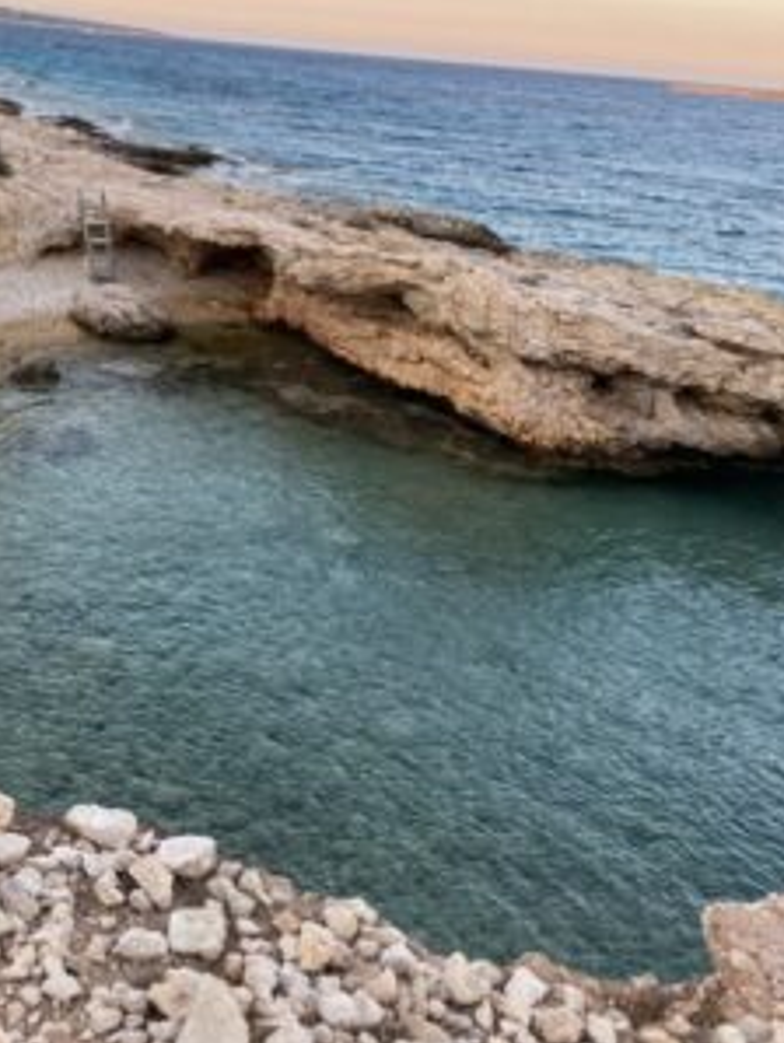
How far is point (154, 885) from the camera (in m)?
6.516
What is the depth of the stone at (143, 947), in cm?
605.5
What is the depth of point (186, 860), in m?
6.699
